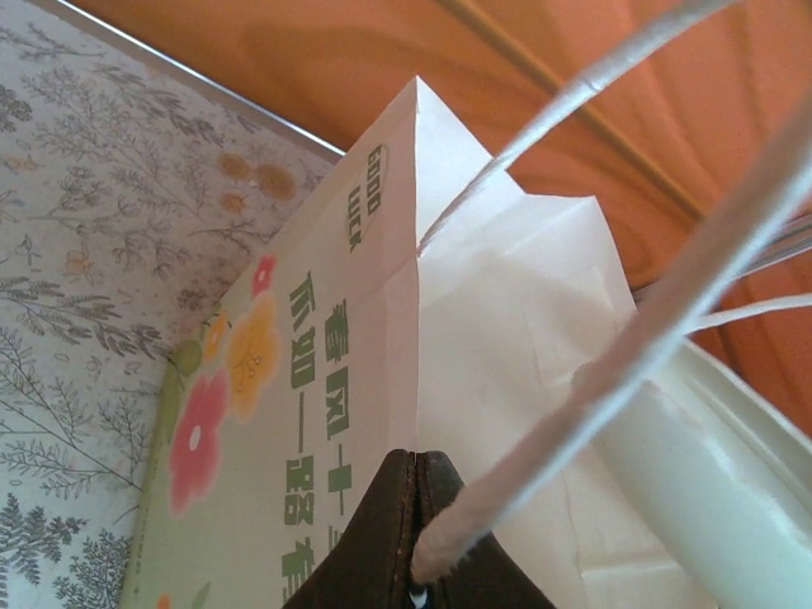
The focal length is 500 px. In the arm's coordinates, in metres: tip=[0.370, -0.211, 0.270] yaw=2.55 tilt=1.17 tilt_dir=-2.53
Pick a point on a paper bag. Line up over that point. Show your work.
Paper bag: at (348, 352)
Going straight down, the gripper lands at: (103, 567)
Offset right in the picture ~ 0.007 m
Offset up in the picture ~ 0.045 m
Picture right, in the arm's axes = (cos(yaw), sin(yaw)) = (cos(2.55), sin(2.55)) = (-0.830, 0.558)
Picture up, in the arm's axes = (-sin(yaw), cos(yaw)) = (-0.558, -0.830)
Move = offset right * picture right + offset up * picture up = 0.007 * (-0.830, 0.558) + 0.045 * (-0.558, -0.830) = (-0.031, -0.033) m
Goal = tip + move = (0.370, -0.211) + (-0.031, -0.033) = (0.339, -0.244) m
Length of the move = sqrt((-0.031)**2 + (-0.033)**2) = 0.045 m
Lined up before the move (within 0.02 m)? 0.045 >= 0.02, so no
